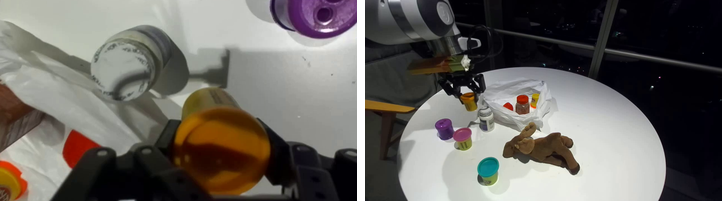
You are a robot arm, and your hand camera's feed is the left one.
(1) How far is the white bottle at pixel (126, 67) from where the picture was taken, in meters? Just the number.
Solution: 0.173
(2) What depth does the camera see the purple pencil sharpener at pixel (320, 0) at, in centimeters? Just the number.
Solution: 17.2
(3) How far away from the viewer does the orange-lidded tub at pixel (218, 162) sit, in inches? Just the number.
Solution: 5.6
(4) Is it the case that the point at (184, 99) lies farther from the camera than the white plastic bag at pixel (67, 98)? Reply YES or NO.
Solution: YES.
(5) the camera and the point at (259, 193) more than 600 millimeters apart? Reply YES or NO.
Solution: NO.
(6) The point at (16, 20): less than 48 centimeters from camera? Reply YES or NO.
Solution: YES.
